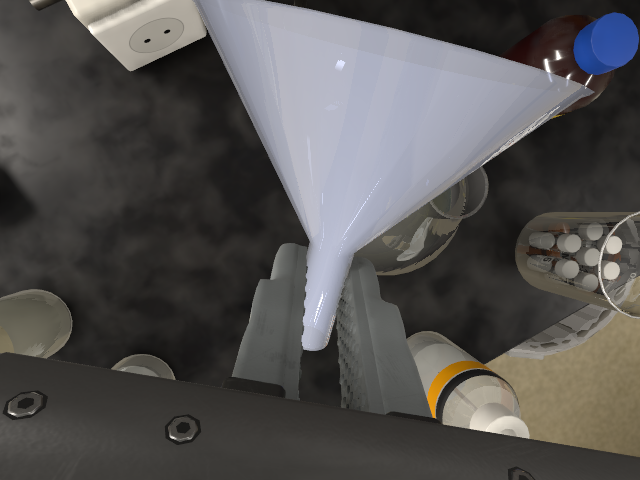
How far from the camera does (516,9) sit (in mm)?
449

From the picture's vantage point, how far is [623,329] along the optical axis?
139.7 cm

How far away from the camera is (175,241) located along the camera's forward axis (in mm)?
422

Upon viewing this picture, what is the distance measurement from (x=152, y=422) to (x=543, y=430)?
1.684 meters

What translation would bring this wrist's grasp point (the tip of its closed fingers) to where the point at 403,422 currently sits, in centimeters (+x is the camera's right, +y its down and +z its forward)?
(1.3, 1.7, -8.8)

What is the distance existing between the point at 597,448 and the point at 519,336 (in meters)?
1.359

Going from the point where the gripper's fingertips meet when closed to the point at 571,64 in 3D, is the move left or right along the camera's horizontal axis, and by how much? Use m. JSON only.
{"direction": "right", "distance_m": 0.195}

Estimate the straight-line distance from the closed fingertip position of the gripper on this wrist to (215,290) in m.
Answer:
0.304

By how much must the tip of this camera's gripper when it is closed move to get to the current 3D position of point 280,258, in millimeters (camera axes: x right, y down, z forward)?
(-14, -6, -18)

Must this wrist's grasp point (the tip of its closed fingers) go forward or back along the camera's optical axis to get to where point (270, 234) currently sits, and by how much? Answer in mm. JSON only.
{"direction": "forward", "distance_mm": 282}

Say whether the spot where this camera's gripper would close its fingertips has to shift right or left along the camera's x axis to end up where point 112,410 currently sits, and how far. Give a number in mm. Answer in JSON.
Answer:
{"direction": "left", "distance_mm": 29}

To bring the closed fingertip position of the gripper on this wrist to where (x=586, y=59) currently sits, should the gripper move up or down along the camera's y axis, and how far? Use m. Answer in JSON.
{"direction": "up", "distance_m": 0.147}

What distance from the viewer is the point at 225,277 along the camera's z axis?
43.1 cm

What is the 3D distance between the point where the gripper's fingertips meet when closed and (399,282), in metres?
0.318

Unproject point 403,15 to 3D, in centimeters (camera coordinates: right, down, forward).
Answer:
(9.2, -24.6, 43.5)

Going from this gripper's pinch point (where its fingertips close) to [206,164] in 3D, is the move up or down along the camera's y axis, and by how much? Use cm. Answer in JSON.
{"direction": "up", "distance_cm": 9.3}

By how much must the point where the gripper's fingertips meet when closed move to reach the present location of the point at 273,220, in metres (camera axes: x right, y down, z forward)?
(-0.052, -0.034, 0.281)

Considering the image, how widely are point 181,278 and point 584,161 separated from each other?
1.591 feet

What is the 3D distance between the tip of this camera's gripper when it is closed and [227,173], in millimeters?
301

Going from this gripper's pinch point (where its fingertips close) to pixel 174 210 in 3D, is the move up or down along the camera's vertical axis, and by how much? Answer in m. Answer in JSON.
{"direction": "up", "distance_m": 0.044}
